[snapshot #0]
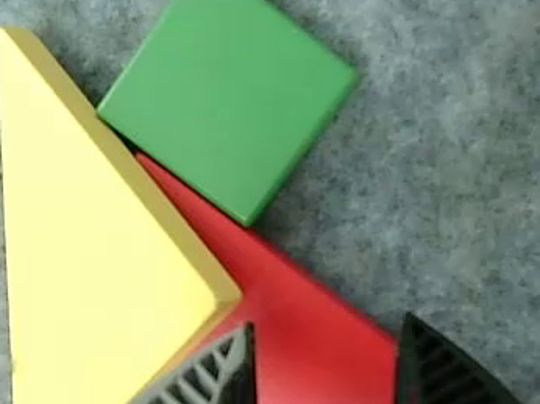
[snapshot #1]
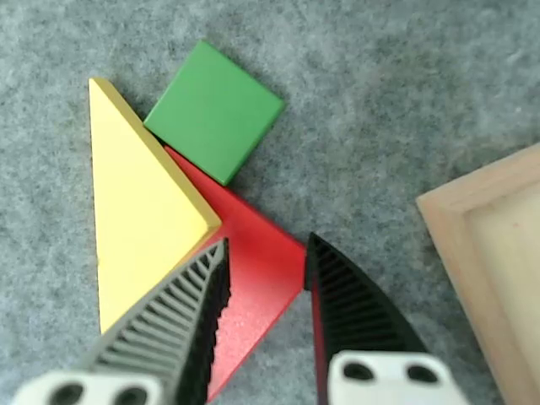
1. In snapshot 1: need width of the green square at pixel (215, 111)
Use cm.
3.6 cm
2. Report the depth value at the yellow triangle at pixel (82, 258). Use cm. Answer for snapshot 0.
12.9 cm
